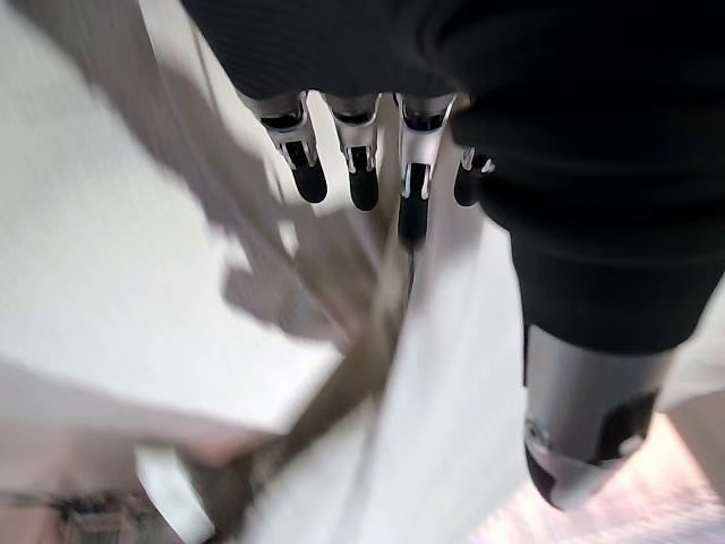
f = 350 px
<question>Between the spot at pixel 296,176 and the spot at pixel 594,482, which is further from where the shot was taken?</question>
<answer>the spot at pixel 296,176</answer>
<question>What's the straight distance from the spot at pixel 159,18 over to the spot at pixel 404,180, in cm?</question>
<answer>20.5 centimetres</answer>
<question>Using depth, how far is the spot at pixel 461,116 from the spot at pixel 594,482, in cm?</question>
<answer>8.8 centimetres</answer>
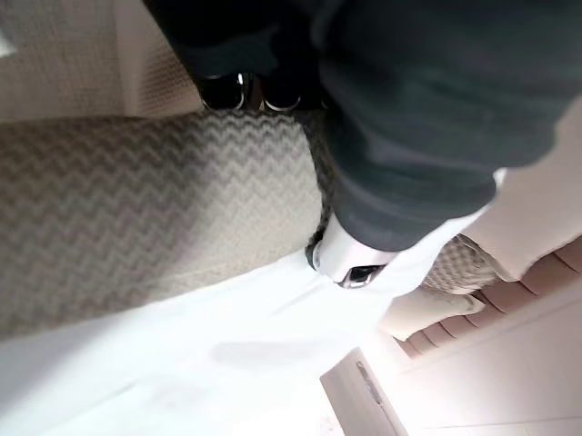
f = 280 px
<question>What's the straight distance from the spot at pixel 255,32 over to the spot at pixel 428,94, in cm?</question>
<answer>4.7 centimetres</answer>
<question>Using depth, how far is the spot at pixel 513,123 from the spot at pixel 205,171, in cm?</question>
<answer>6.8 centimetres</answer>
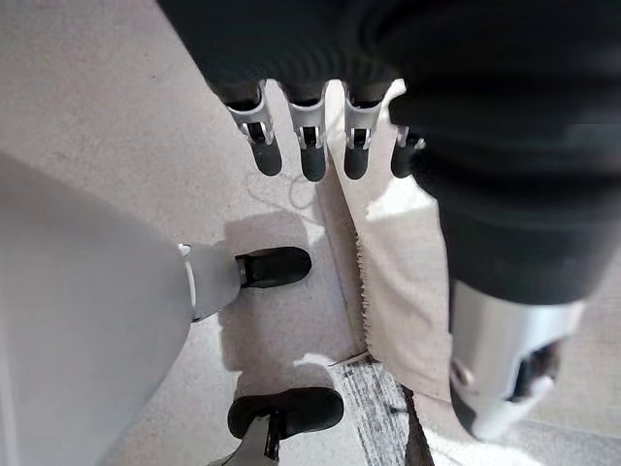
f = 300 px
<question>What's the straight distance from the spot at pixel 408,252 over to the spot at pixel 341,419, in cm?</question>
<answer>36.2 centimetres</answer>
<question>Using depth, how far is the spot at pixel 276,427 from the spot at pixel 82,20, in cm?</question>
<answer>84.3 centimetres</answer>
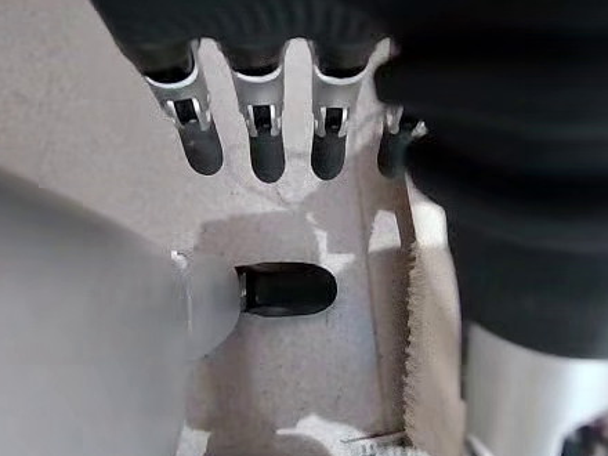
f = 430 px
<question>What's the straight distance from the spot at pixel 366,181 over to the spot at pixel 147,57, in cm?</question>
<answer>51.2 centimetres</answer>
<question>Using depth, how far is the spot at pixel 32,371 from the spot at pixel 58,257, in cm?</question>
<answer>3.5 centimetres</answer>
